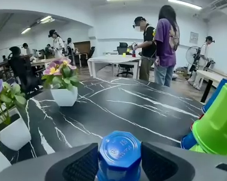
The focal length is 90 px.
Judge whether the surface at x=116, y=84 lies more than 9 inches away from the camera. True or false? True.
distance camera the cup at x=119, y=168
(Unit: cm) 6.8 centimeters from the camera.
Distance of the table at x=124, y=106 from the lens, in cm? 29.3 centimeters or so.
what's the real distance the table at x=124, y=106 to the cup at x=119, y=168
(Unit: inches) They're about 9.0 inches apart.
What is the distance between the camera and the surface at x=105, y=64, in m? It's 1.710 meters away.
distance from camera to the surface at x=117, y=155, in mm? About 75 millimeters from the camera.
